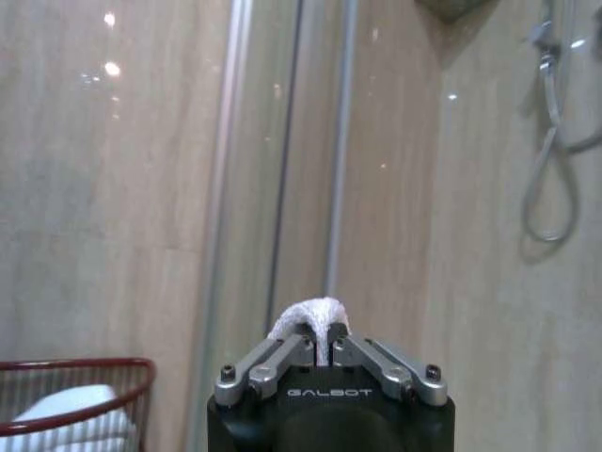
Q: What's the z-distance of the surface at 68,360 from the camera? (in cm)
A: Close to 64.6 centimeters.
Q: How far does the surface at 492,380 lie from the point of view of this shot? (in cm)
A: It's about 96.7 centimeters away.
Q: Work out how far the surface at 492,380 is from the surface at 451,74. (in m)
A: Just about 0.854 meters.
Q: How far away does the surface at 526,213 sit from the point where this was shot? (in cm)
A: It's about 93.4 centimeters away.
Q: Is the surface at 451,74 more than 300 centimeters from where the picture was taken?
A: No
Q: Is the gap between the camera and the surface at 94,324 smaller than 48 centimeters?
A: No
